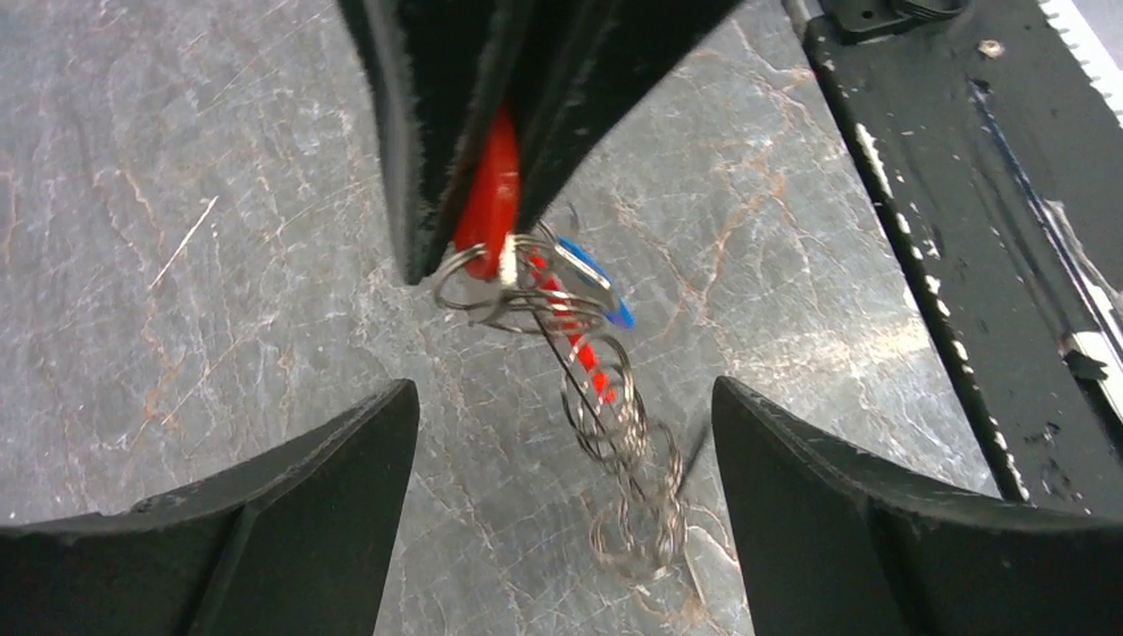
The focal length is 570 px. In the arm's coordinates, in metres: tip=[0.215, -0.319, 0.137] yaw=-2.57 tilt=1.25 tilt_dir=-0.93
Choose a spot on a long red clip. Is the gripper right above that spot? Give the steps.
Long red clip: pixel (485, 225)
Spot straight below the gripper: (563, 391)
Error right in the picture ≈ 0.010 m (measured parallel to the ground, though from here the point appears left of the landing spot)
Error up in the picture ≈ -0.001 m
Picture right, in the arm's axes = (cos(yaw), sin(yaw)) = (cos(-2.57), sin(-2.57)) = (-0.841, -0.541)
Picture up, in the arm's axes = (-sin(yaw), cos(yaw)) = (0.541, -0.841)
Move = error right * picture right + error up * picture up = 0.010 * (-0.841, -0.541) + (-0.001) * (0.541, -0.841) = (-0.009, -0.005) m
Target = tip + move = (0.215, -0.319) + (-0.009, -0.005) = (0.206, -0.324) m
Length of the move = sqrt((-0.009)^2 + (-0.005)^2) = 0.010 m
Lined up (within 0.02 m)? 0.010 < 0.02, so yes
